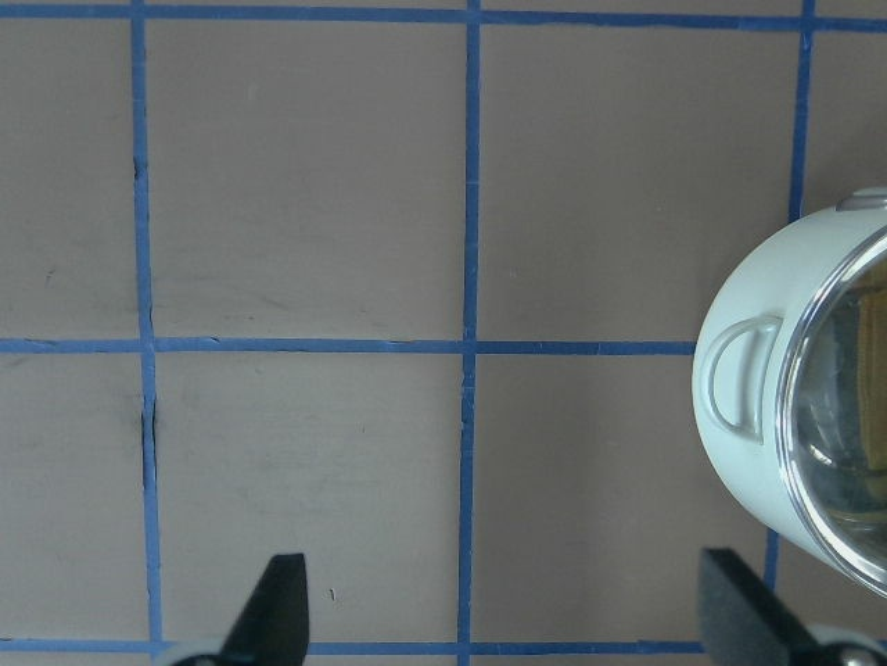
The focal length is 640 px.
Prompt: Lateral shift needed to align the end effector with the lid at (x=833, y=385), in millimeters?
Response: I'd say 262mm to the right.

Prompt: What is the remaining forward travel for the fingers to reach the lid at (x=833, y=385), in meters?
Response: That'd be 0.294m.

